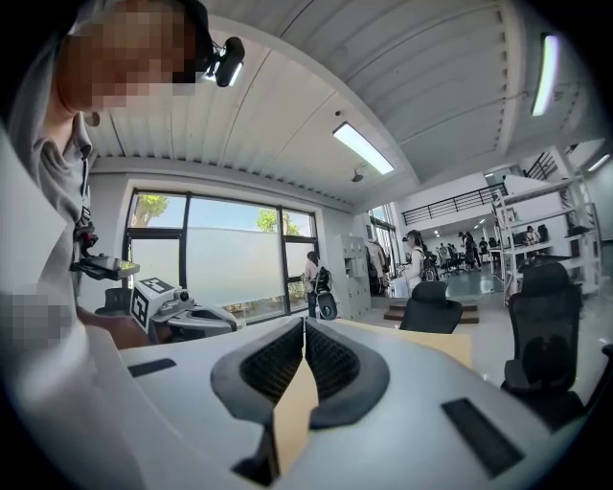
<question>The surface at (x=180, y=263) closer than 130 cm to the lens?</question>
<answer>Nope</answer>
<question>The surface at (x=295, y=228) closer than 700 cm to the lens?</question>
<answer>Yep</answer>
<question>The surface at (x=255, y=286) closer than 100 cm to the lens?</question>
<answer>Nope</answer>
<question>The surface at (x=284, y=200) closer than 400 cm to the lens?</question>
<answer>Yep</answer>
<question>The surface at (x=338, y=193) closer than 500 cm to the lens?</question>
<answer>Yep</answer>
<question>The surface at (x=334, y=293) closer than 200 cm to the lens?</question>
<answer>Nope</answer>
